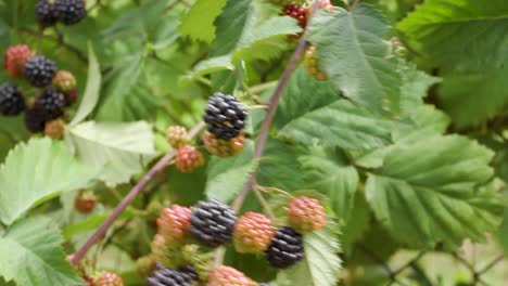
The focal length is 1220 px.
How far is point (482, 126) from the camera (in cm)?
73.9
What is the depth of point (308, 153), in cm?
60.9
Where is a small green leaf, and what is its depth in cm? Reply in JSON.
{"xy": [113, 147], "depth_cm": 65.9}
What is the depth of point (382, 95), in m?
0.483
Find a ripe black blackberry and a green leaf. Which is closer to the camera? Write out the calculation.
Ripe black blackberry: at (213, 222), depth ≈ 45.8 cm
Green leaf: at (434, 192), depth ≈ 61.2 cm
Comparison: 45.8 < 61.2
Closer to the camera: ripe black blackberry
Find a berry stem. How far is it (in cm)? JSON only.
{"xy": [129, 198], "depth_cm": 58.1}
